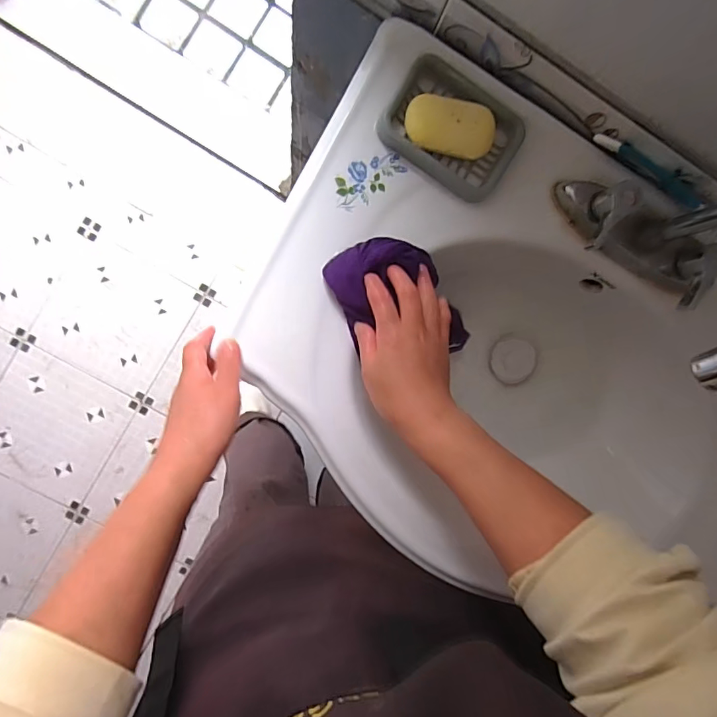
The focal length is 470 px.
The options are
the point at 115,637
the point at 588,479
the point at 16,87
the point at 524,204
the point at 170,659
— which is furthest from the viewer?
the point at 16,87

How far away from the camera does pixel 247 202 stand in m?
1.097

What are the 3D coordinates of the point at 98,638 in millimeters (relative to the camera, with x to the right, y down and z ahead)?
(-140, 150, 252)

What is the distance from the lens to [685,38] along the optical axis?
1.365ft

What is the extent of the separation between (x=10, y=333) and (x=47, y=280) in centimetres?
14.7

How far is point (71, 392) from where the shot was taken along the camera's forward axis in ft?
3.605

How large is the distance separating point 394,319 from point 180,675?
1.043 ft

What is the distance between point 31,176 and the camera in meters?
1.043

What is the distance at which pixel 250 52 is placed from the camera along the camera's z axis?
3.645 feet

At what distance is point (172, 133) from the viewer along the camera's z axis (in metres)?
1.086

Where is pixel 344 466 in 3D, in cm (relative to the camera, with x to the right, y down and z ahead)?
(-1.3, 9.9, 43.0)

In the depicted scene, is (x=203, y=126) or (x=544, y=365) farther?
(x=203, y=126)

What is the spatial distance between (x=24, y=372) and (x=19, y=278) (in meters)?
0.215

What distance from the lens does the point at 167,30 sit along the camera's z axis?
3.533ft

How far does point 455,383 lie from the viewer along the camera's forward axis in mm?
542

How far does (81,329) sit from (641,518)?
1132 millimetres

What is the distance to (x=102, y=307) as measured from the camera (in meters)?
1.083

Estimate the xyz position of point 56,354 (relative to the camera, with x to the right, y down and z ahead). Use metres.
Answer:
(-0.699, -0.008, 1.086)

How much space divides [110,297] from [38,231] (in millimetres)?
212

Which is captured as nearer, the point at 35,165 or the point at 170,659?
the point at 170,659

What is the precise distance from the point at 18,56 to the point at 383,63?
42.07 inches

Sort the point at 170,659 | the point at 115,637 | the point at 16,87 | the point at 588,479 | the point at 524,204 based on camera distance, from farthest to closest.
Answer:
the point at 16,87 > the point at 588,479 > the point at 524,204 > the point at 170,659 > the point at 115,637

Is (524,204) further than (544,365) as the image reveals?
No
